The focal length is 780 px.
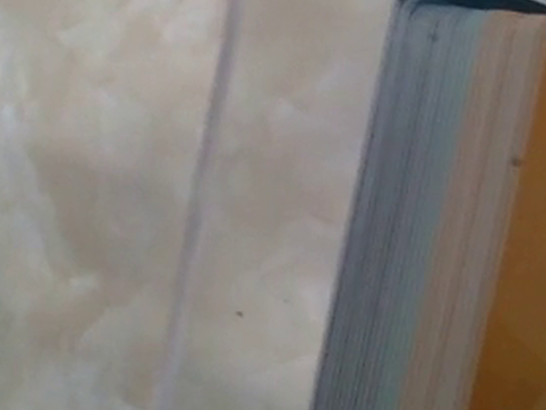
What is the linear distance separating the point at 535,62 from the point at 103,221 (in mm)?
179

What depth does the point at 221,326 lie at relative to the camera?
0.204 m

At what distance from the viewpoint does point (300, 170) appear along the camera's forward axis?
18.8 centimetres

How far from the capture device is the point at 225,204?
205 millimetres

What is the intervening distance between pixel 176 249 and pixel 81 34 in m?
0.080

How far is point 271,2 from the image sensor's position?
0.196 meters

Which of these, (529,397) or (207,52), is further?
(207,52)

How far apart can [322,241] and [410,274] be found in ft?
0.321

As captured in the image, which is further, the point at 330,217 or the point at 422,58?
the point at 330,217

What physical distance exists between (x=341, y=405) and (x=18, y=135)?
0.206 metres

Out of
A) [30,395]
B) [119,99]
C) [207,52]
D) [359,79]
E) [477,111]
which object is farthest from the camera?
[30,395]

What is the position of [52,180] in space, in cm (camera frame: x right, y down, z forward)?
(-6.8, -0.8, 25.6)

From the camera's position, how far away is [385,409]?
0.087 m

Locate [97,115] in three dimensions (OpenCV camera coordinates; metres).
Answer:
(-0.052, -0.027, 0.242)

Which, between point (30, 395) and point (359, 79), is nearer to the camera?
point (359, 79)

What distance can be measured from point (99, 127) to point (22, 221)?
0.048 m

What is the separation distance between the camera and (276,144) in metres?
0.194

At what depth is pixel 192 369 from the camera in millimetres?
211

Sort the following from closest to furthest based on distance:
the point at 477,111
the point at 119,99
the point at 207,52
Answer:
the point at 477,111 < the point at 207,52 < the point at 119,99

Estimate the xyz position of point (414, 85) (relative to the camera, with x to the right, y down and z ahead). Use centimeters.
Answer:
(1.6, -1.3, 8.5)

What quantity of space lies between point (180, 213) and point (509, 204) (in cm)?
14.6

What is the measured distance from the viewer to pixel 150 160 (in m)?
0.225

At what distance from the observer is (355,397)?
9.0 cm
